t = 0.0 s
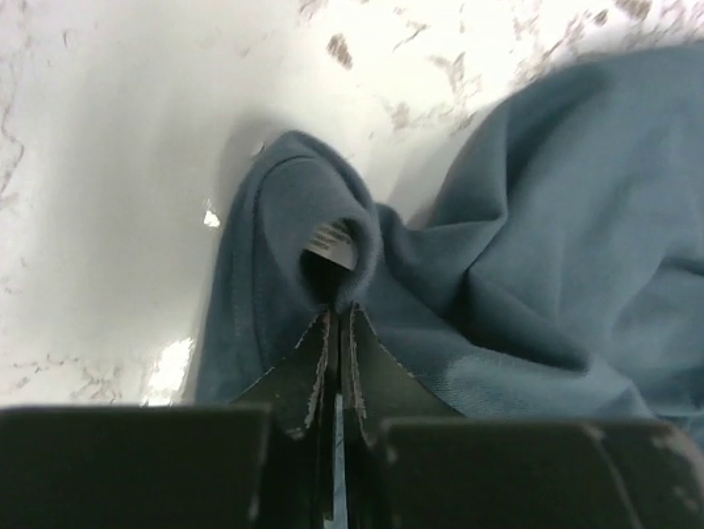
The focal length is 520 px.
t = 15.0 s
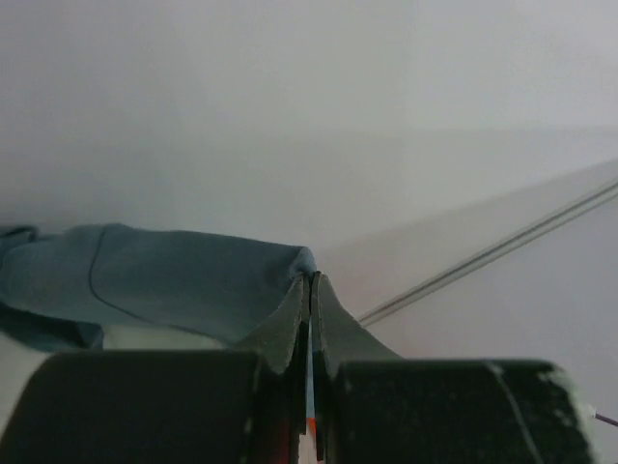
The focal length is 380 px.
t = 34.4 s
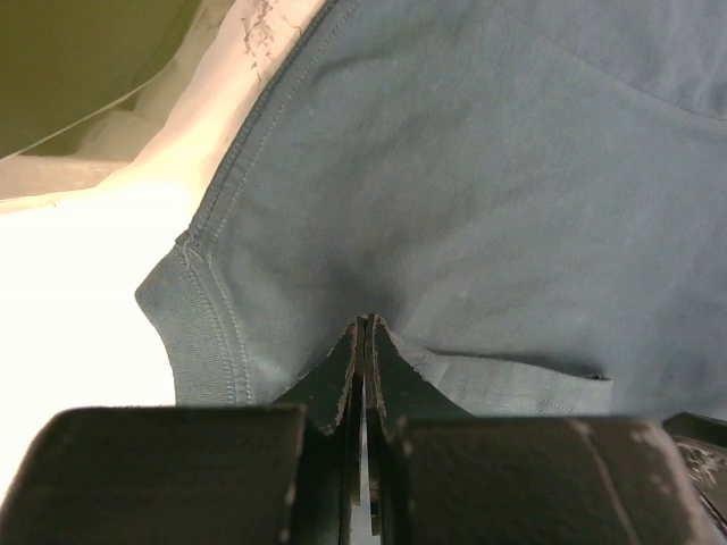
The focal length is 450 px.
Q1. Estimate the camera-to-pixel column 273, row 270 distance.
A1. Somewhere near 18.7 centimeters.

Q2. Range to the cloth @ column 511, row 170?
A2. It's 20.0 centimeters away.

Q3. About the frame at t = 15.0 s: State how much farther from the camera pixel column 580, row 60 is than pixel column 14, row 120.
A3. Something like 13.6 centimeters.

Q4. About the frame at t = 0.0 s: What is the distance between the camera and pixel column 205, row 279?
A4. I'd estimate 15.6 centimeters.

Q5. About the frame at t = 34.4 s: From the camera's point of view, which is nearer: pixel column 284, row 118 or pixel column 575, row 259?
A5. Pixel column 284, row 118 is nearer.

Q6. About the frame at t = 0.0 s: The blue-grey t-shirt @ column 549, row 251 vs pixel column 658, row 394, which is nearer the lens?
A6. The blue-grey t-shirt @ column 549, row 251 sits closer.

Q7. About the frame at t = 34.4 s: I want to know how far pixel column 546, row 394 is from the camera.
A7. Somewhere near 22.1 centimeters.

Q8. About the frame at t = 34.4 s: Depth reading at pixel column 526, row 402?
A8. About 21.8 centimeters.

